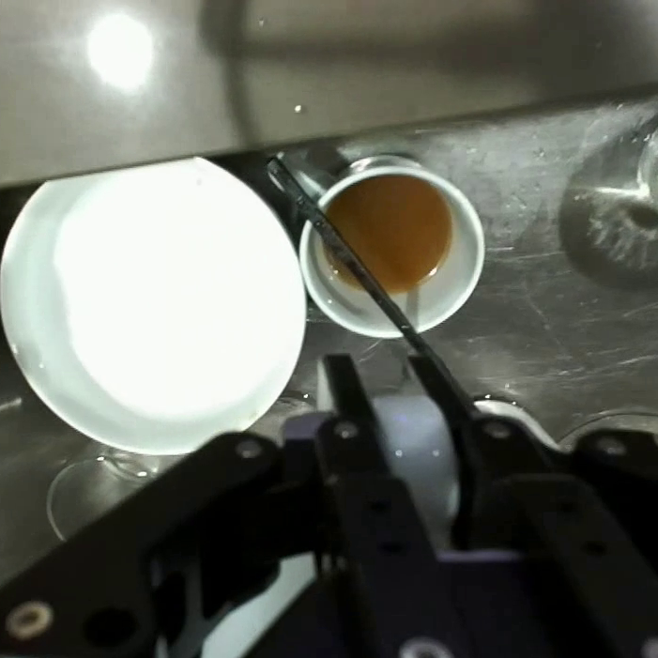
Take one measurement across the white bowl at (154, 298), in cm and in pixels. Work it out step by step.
Physical span ≈ 15.9 cm
Opposite edges: (5, 334), (301, 287)
Span in pixels = √((301 − 5)² + (334 − 287)²) = 300 px
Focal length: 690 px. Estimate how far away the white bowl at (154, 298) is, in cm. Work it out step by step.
Depth = focal length × physical span / span in pixels = 690 × 15.9 / 300 = 36.6 cm
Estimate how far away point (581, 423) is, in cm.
43.9
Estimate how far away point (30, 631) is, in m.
0.081
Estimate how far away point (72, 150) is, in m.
0.214
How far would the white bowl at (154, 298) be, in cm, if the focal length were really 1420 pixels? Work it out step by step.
Depth = focal length × physical span / span in pixels = 1420 × 15.9 / 300 = 75.3 cm
